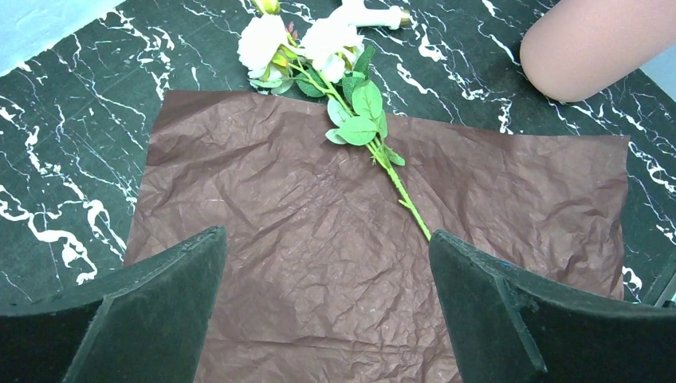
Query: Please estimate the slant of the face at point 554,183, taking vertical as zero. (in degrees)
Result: 69 deg.
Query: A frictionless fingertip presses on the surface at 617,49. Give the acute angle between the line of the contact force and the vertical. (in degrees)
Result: 86 deg.
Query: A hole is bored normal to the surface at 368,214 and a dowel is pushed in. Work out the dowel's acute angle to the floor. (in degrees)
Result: 90 deg.
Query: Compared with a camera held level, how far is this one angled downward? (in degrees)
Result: 74 deg.
